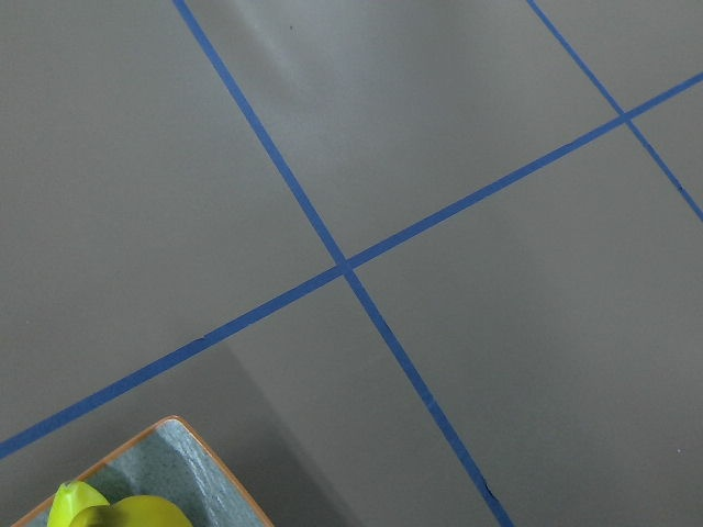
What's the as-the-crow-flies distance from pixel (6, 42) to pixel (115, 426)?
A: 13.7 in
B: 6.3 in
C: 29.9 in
A
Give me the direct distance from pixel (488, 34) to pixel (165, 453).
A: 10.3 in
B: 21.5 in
B
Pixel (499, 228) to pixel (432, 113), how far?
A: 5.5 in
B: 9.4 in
A
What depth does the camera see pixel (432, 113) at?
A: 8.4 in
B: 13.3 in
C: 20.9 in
C
